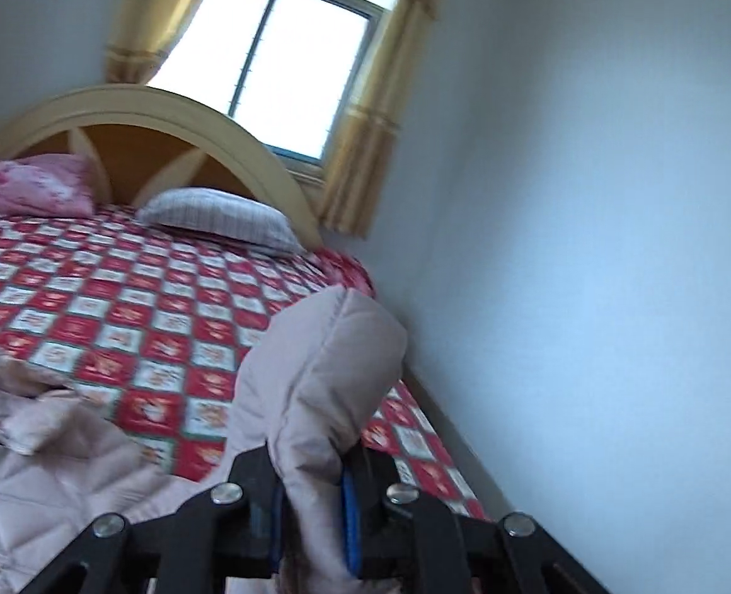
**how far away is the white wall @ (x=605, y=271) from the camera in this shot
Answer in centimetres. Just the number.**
107.6

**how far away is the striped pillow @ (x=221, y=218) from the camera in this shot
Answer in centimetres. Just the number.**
128.3

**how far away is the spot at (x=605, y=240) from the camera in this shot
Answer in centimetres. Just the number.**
108.4

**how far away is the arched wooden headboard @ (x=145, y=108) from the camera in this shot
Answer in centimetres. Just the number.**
128.9

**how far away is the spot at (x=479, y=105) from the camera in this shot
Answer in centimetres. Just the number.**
175.0

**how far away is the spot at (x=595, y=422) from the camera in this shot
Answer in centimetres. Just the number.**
100.0

